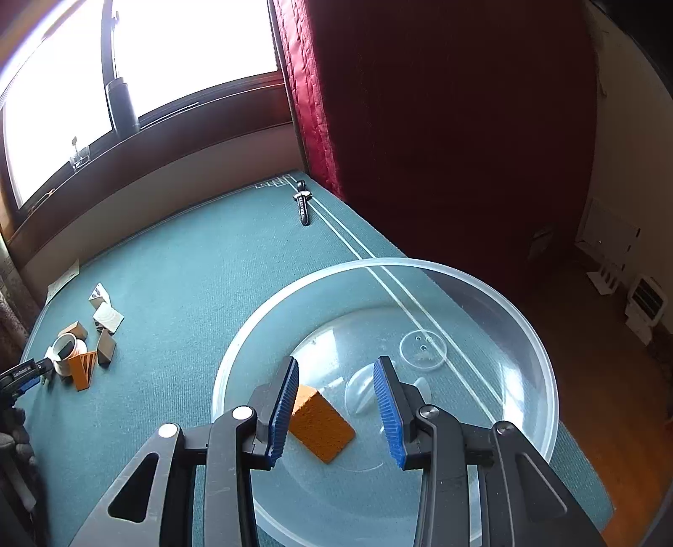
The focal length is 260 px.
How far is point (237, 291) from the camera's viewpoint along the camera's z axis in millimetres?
269

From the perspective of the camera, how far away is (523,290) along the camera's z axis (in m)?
0.97

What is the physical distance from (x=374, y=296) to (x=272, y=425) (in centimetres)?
17.8

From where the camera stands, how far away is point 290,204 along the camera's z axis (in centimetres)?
42.1

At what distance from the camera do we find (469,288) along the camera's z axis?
19.9cm

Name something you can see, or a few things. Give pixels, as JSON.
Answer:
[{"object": "clear bowl", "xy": [543, 358]}]

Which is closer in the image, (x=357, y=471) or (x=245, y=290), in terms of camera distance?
(x=357, y=471)

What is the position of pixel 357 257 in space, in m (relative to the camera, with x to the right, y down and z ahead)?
(0.021, -0.043, 0.287)

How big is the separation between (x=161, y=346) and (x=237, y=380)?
0.13 m

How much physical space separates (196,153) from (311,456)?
0.64m

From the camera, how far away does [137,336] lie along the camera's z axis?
0.23 metres

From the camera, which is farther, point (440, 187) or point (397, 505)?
point (440, 187)

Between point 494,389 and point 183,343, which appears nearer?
point 494,389

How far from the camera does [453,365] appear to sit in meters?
0.18

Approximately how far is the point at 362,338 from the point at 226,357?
10.6 centimetres

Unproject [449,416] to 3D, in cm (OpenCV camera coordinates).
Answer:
(3.7, 4.0, 7.4)

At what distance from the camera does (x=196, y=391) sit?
18.3 centimetres

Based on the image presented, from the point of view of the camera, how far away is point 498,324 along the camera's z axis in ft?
0.58
